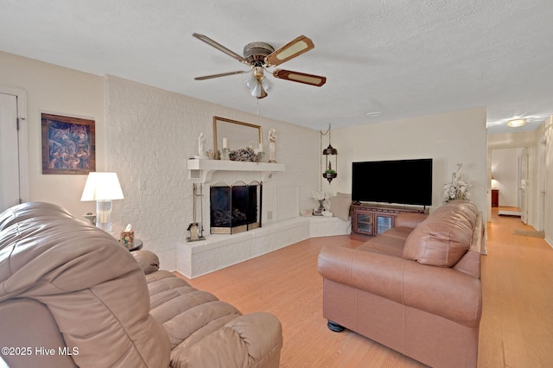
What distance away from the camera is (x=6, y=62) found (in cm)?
224

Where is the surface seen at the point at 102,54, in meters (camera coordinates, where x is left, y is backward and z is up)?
(1.58, -2.28, 1.18)

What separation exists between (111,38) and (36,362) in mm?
2258

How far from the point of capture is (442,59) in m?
2.35

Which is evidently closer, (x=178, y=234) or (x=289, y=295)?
(x=289, y=295)

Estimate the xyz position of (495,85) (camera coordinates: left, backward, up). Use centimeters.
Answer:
(-264, -301, 118)

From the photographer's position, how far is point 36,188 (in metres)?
2.39

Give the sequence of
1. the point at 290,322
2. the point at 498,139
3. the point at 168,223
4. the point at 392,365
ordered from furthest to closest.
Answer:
the point at 498,139
the point at 168,223
the point at 290,322
the point at 392,365

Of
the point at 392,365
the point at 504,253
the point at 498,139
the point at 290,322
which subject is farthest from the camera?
the point at 498,139

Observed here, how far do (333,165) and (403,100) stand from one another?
2.43m

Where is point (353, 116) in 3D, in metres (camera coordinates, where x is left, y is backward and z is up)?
(-1.41, -4.57, 1.24)

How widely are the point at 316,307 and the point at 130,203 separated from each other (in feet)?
7.85

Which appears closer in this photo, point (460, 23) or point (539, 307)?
point (460, 23)

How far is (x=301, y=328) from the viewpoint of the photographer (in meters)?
2.14

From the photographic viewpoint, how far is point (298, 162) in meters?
5.46

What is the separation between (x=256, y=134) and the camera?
14.7 ft

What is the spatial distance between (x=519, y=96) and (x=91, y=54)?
16.7 feet

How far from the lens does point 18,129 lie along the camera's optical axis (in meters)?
2.29

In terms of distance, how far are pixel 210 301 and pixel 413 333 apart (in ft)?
4.45

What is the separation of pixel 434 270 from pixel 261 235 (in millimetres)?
2816

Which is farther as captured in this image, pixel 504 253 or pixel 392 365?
pixel 504 253

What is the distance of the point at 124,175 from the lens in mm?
2902

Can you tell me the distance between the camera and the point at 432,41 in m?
2.07
